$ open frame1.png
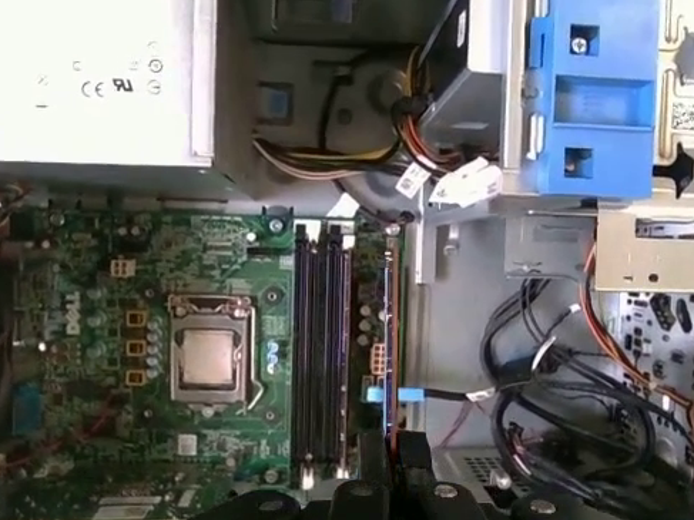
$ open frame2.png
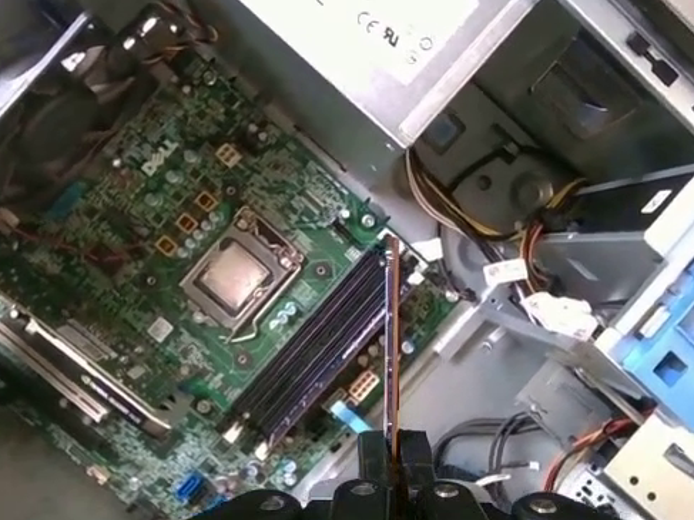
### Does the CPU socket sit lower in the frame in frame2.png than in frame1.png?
no

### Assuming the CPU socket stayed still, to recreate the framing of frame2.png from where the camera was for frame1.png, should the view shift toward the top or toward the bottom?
toward the bottom

